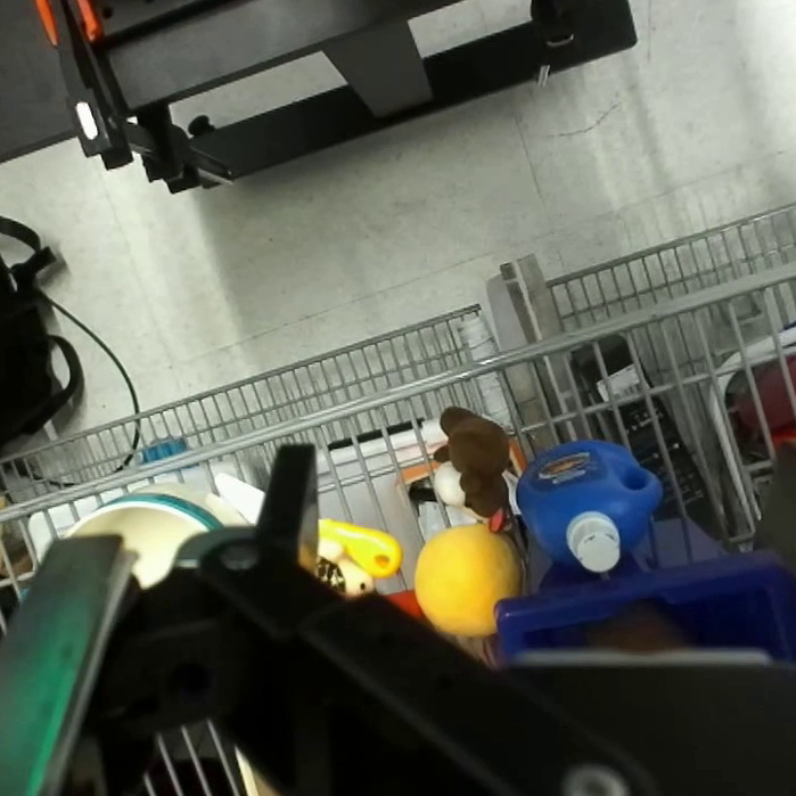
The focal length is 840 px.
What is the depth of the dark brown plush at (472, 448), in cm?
50.4
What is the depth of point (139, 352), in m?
1.293
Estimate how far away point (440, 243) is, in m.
1.208
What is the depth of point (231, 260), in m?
1.253
